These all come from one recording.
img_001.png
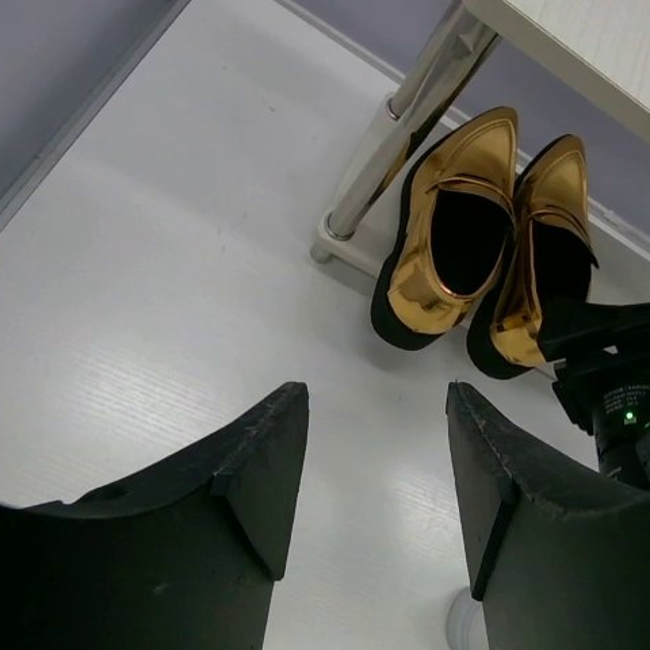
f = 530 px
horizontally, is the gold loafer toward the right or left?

right

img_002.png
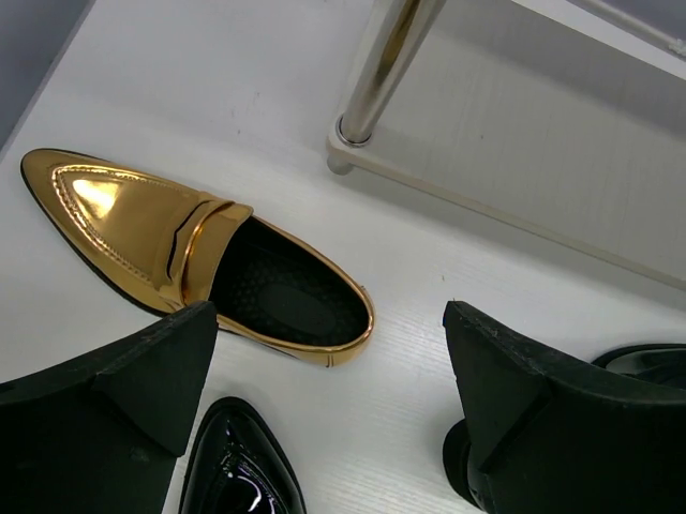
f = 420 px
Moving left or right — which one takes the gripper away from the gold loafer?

right

